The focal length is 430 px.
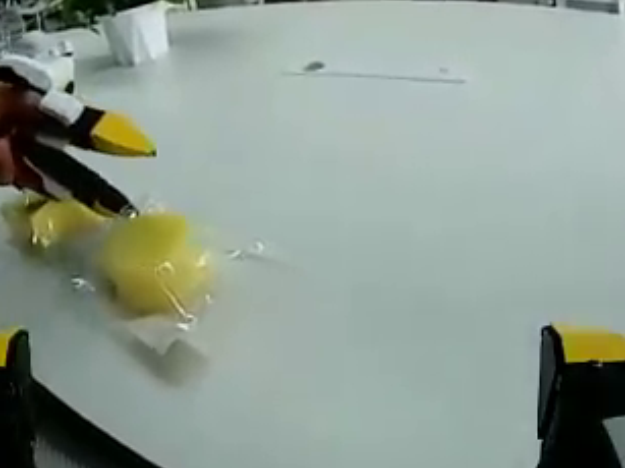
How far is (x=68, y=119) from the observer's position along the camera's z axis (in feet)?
0.908

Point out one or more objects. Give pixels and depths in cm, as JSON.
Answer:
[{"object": "white round table", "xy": [487, 216], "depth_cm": 34.1}]

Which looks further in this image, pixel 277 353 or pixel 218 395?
pixel 277 353

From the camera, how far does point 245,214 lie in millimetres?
384

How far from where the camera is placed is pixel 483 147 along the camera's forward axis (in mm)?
420

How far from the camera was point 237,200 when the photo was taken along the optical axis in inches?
15.83

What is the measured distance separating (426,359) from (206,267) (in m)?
0.163

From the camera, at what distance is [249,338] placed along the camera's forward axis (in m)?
0.279

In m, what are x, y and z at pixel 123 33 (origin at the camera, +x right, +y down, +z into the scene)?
(-0.407, -0.415, 0.779)

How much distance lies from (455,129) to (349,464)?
1.228 feet

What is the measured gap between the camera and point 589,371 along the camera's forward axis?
79 mm

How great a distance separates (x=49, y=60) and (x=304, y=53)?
0.510 meters

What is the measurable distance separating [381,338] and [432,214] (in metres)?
0.132

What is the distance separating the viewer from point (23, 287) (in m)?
0.326

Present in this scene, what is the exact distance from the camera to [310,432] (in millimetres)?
224

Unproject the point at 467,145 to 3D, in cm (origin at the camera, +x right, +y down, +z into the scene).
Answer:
(16.6, -8.9, 42.9)

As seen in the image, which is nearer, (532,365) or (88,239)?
(532,365)

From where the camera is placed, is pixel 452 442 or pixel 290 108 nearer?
pixel 452 442
